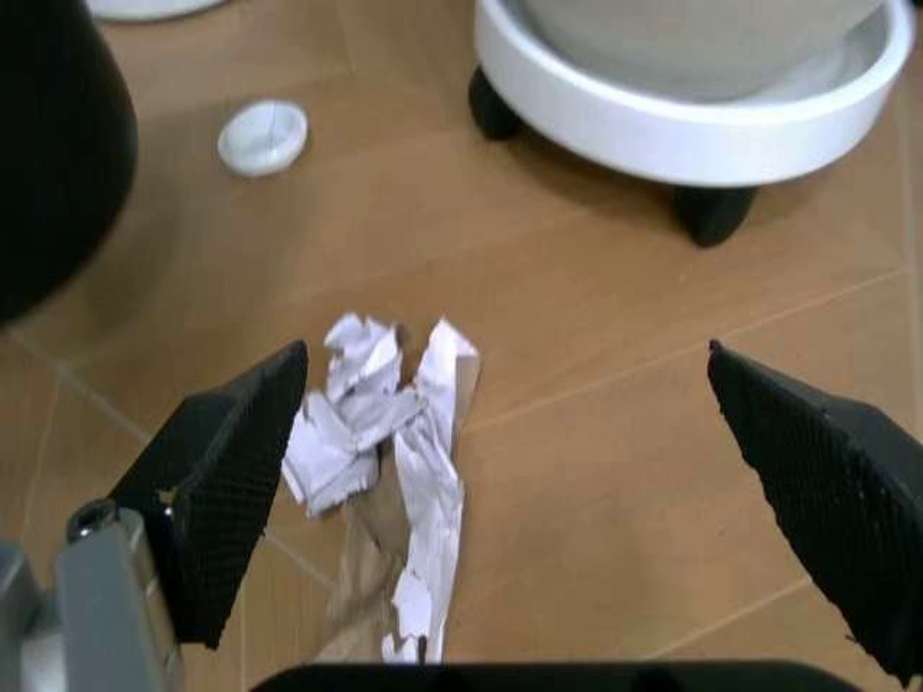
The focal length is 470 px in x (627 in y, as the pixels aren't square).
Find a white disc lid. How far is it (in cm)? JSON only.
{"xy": [263, 136], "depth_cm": 50.0}
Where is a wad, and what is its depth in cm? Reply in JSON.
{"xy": [382, 433], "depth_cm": 29.6}
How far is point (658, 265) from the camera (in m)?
0.420
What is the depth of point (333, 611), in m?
0.285
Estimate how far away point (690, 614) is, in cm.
28.6
